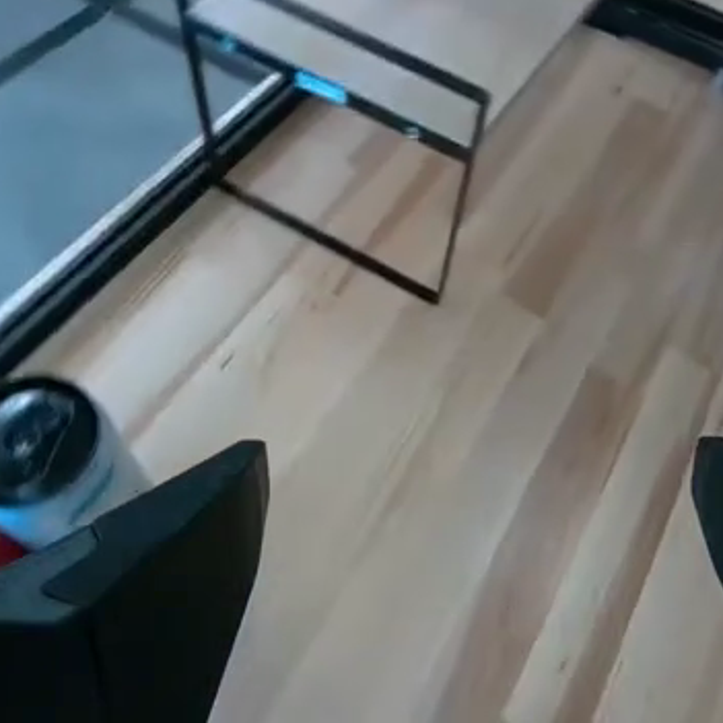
can u tell if the canned beverage at pixel (40, 464) is left or right of gripper
1: left
2: right
Answer:
1
Distance from the jaw tips to the canned beverage at pixel (40, 464) along the approach axis?
1: 16.8 centimeters
2: 24.2 centimeters
3: 34.7 centimeters
4: 11.7 centimeters
Answer:
4
